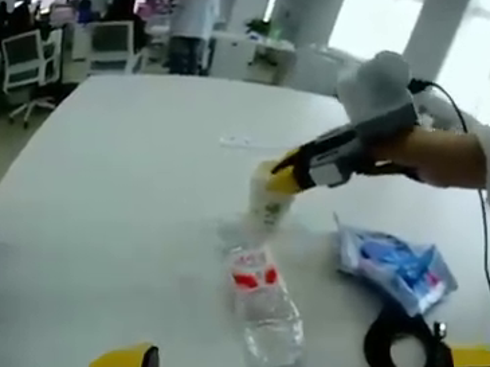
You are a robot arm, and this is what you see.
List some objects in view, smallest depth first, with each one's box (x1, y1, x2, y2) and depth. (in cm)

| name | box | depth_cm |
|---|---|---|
| blue plastic packet | [338, 223, 458, 316] | 36.5 |
| white office chair | [87, 22, 140, 74] | 170.8 |
| green potted plant | [246, 17, 271, 38] | 296.0 |

